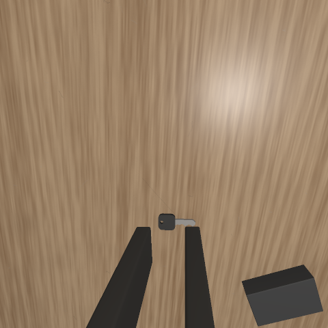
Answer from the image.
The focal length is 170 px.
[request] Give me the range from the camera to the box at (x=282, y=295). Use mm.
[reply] 183
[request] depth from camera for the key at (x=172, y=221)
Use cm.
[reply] 20.2
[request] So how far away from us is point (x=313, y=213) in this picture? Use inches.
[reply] 7.0
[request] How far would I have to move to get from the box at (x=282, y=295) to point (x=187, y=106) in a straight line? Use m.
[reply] 0.234
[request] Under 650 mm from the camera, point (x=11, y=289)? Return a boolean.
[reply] true
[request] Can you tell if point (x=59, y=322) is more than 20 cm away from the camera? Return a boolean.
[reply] true
